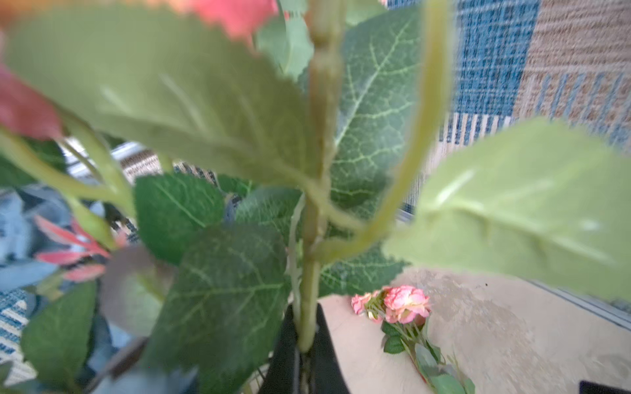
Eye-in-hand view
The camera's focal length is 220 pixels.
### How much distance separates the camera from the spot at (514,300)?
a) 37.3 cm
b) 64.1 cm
a

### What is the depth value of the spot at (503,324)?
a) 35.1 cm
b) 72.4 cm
a

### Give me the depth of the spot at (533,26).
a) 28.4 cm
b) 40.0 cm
a

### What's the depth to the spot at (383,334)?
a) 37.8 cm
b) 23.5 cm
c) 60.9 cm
a

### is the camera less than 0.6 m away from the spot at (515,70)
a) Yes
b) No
a

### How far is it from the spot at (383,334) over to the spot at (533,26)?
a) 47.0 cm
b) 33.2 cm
a

